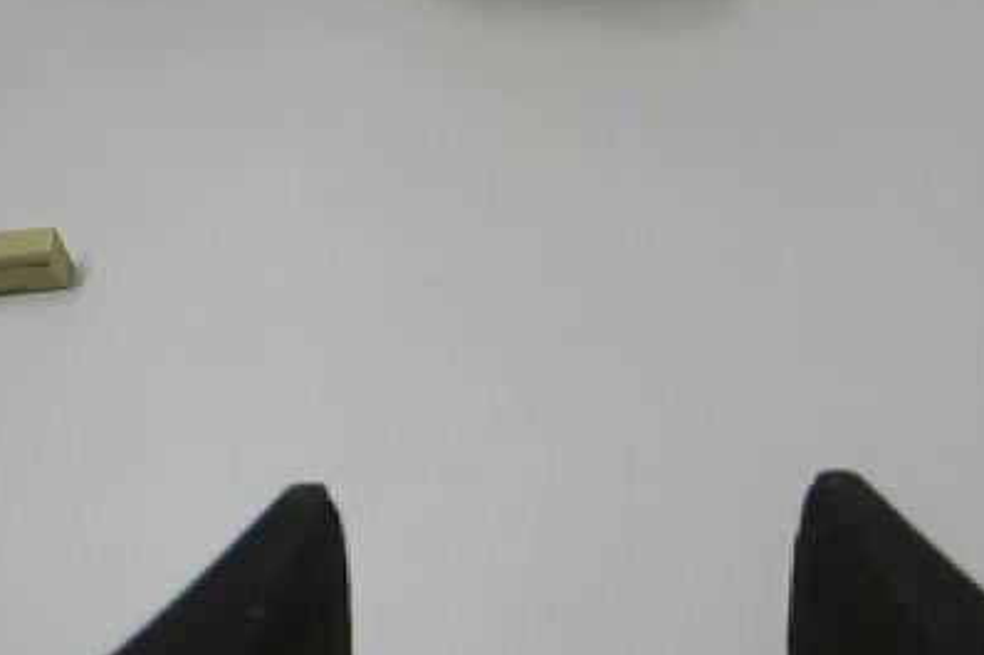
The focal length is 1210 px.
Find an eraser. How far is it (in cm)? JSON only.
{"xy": [16, 258], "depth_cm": 40.8}
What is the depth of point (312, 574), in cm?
10.4
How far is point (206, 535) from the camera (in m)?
0.367
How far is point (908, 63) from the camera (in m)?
0.490
